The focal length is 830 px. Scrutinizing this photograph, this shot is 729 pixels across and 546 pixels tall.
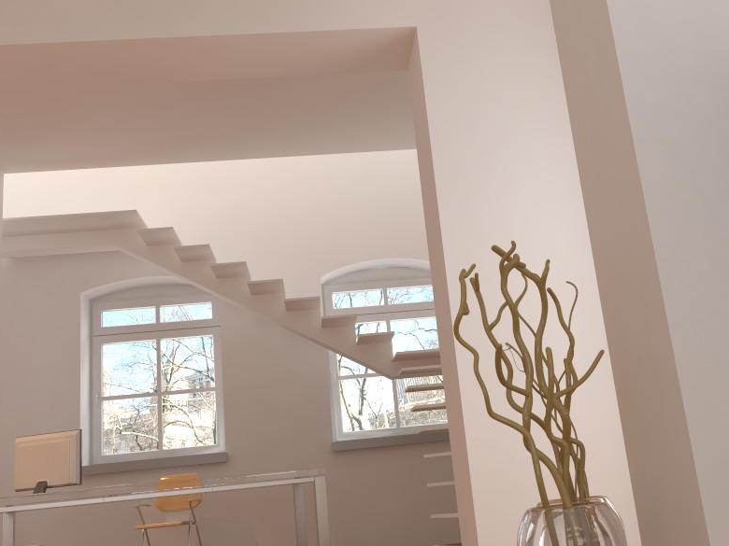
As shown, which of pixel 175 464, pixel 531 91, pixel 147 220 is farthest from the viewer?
pixel 147 220

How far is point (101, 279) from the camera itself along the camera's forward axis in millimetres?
8073

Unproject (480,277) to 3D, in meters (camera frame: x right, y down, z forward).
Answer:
(0.59, 0.02, 4.16)

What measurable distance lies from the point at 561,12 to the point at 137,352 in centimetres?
870

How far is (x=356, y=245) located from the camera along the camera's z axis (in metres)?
8.28

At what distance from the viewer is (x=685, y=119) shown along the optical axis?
172 centimetres

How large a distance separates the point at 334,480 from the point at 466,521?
12.3ft

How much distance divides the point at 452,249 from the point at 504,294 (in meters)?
2.49

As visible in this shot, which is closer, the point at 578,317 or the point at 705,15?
the point at 705,15

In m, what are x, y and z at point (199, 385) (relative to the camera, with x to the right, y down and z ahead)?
(-1.95, 1.33, 9.95)

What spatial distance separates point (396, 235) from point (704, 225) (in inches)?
263

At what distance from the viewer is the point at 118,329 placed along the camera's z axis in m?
8.30

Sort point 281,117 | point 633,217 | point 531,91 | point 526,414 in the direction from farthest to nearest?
point 281,117 > point 531,91 > point 633,217 > point 526,414

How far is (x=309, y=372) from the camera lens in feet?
26.1

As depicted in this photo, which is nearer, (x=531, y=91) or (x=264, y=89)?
(x=531, y=91)

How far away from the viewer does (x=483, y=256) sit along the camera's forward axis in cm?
419

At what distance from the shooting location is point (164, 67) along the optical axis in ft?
15.5

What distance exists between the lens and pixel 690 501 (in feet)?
5.18

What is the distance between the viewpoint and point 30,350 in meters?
7.87

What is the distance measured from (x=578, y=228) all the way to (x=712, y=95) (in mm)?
2540

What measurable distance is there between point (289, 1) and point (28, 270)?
477 centimetres

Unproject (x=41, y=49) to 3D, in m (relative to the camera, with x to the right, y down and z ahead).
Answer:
(-1.71, -1.19, 4.42)
